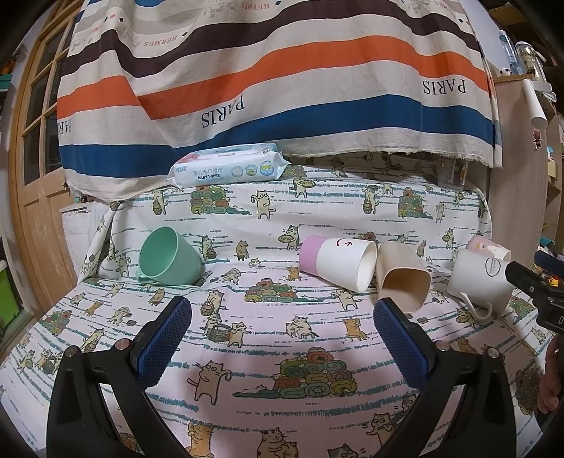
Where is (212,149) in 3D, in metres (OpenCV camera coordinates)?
(-0.138, -0.173, 0.399)

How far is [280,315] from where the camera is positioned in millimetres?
267

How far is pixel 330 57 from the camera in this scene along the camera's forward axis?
31.3 cm

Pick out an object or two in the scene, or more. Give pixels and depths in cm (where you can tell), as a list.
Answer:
- hanging striped cloth (282, 78): 35.1 cm
- green cup (169, 257)
- wooden door (32, 176)
- cat-print cloth (282, 352): 20.6 cm
- beige square cup (402, 278): 29.9 cm

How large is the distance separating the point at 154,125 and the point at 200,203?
204mm

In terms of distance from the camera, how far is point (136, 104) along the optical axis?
0.964 feet

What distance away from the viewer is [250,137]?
0.43m

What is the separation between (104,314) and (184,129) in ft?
1.28

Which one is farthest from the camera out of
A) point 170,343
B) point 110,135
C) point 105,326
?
point 110,135

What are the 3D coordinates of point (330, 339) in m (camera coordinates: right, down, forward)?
(0.057, 0.119, 0.222)

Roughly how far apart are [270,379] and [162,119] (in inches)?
19.05

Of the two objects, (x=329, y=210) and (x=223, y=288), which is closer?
(x=223, y=288)

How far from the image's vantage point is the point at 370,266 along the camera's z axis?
1.095 feet

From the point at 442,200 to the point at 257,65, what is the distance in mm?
506

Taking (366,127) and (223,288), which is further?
(366,127)

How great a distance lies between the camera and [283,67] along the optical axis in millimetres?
339

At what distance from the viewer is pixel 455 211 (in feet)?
1.33

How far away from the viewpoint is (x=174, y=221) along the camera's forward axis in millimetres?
380
